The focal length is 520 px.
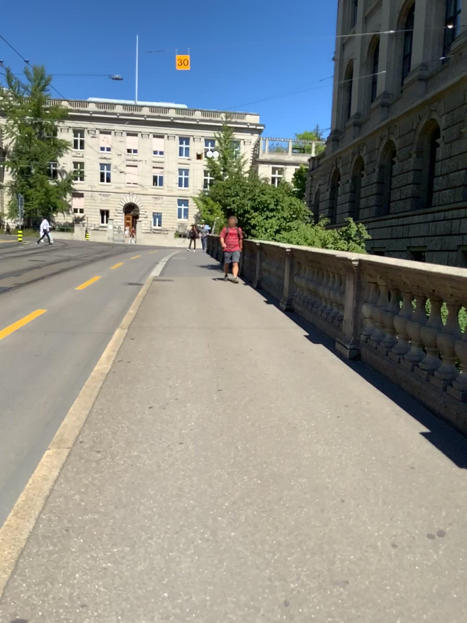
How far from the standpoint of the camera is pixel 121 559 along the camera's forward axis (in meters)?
2.13

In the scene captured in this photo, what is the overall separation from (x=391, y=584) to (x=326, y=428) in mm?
1525

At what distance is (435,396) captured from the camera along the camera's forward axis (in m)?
3.80

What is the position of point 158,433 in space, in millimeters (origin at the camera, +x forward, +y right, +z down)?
(3357, -496, 802)

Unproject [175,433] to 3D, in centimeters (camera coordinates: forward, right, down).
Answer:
(338, -39, 81)

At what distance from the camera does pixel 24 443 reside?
3.37 meters

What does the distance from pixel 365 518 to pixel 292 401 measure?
1.59 meters

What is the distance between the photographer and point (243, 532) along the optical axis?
2.34 metres

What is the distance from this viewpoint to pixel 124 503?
255 cm

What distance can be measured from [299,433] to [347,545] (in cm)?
120

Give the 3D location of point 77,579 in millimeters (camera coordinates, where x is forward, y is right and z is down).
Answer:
(2010, -610, 1048)

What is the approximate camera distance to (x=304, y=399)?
13.3 ft

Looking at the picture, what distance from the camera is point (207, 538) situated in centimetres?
229

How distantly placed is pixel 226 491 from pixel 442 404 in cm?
184

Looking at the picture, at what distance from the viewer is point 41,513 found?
2.46 meters

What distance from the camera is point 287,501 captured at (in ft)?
8.56
